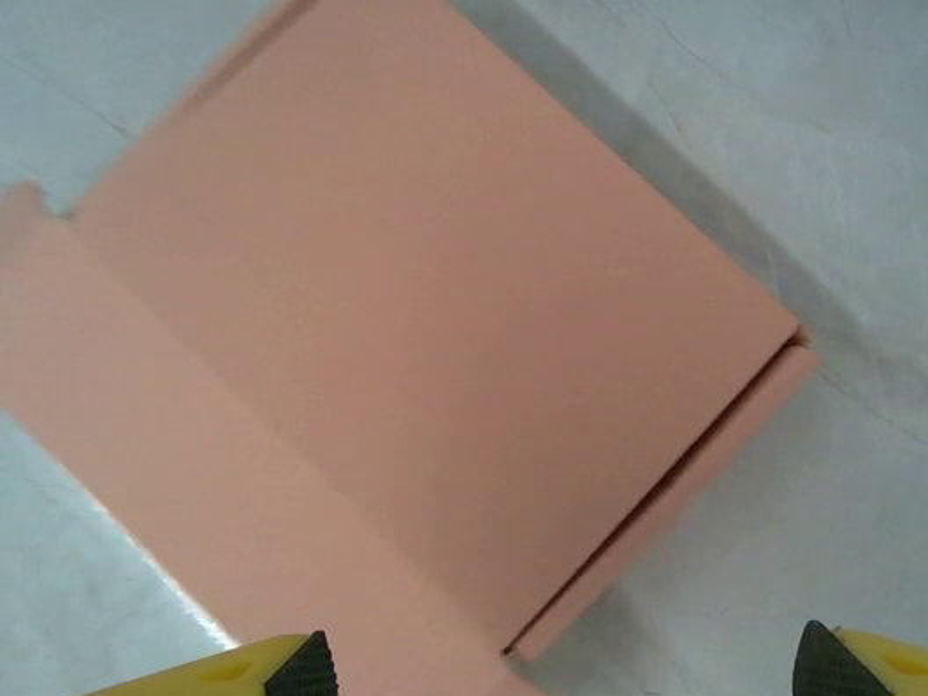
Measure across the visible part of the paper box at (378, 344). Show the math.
Actual size ≈ 15.1 cm
Opposite edges: (156, 128), (616, 575)
Size in the image = √((616 - 156)² + (575 - 128)²) = 641 px
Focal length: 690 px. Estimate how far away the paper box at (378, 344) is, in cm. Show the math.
Distance = focal length × actual size / size in the image = 690 × 15.1 / 641 = 16.3 cm
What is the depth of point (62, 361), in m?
0.17
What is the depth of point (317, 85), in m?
0.16
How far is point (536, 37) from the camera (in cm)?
21.0
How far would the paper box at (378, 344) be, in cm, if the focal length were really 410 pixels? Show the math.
Distance = focal length × actual size / size in the image = 410 × 15.1 / 641 = 9.7 cm
